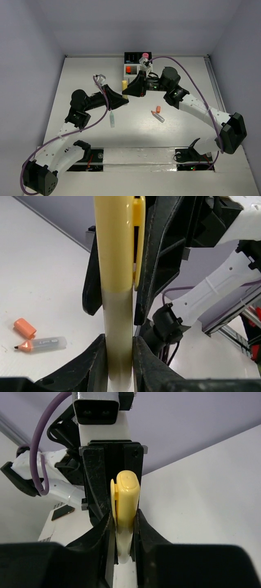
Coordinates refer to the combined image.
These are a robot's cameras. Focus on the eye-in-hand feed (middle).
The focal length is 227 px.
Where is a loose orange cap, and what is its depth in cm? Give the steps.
Position in the image: (25, 327)
Endpoints: (16, 320), (33, 337)
Size in pixels = √((33 - 16)² + (337 - 320)²) = 24 px
Actual size ≈ 4.5 cm
Depth = focal length · actual size / size in pixels = 227 · 4.5 / 24 = 42.6 cm
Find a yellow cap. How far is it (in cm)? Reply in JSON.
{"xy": [116, 236], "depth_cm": 8.8}
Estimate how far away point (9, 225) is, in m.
0.613
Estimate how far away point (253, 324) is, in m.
1.393
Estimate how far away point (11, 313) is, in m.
0.457
